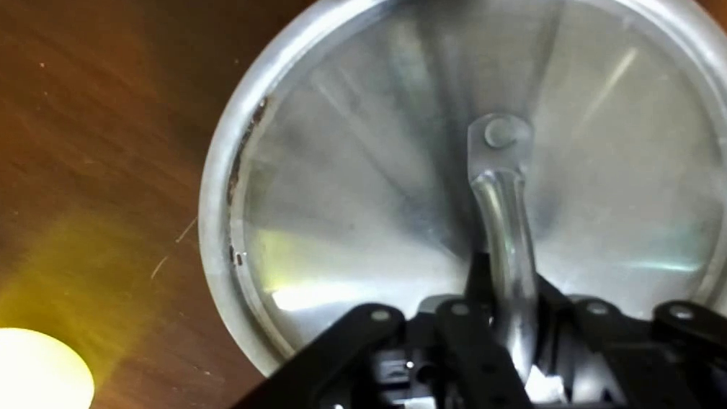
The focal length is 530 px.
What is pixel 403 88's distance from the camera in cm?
16.1

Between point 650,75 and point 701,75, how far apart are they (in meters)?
0.015

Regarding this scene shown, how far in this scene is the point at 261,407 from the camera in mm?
93

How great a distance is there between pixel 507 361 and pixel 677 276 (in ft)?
0.372

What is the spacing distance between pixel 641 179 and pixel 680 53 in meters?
0.039

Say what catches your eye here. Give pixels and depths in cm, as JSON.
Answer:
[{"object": "round silver lid", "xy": [427, 196], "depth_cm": 17.0}, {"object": "long arched metal handle", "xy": [502, 201], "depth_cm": 15.4}]

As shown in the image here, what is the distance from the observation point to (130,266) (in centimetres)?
22.5

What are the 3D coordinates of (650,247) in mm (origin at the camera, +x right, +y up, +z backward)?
(97, -14, -172)

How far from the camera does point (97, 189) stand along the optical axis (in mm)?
210

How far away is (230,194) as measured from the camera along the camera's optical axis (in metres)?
0.177

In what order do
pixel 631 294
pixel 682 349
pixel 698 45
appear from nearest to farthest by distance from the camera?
pixel 682 349, pixel 698 45, pixel 631 294

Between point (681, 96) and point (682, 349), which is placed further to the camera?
point (681, 96)

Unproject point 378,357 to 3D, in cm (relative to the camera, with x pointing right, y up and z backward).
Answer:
(0.3, -3.3, -11.1)

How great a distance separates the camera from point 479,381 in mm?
91

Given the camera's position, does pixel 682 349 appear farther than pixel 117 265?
No

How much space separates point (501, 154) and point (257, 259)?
9.0cm

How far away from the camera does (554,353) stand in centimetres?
13.5

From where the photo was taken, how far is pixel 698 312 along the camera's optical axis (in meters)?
0.115
